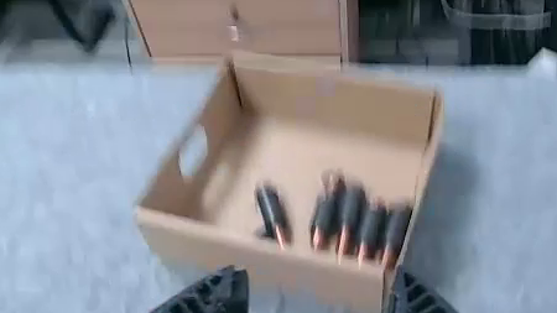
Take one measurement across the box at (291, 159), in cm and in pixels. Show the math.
True size ≈ 18.9 cm
Opposite edges: (258, 285), (317, 63)
Size in the image = √((317 − 258)² + (285 − 63)²) = 230 px
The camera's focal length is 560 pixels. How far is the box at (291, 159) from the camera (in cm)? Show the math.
Distance from the camera = focal length × true size / size in the image = 560 × 18.9 / 230 = 46.0 cm
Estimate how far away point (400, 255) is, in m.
0.387
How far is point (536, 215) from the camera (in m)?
0.419
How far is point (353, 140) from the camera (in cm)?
48.5
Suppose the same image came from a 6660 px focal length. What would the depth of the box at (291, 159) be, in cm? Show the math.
Distance from the camera = focal length × true size / size in the image = 6660 × 18.9 / 230 = 547.3 cm
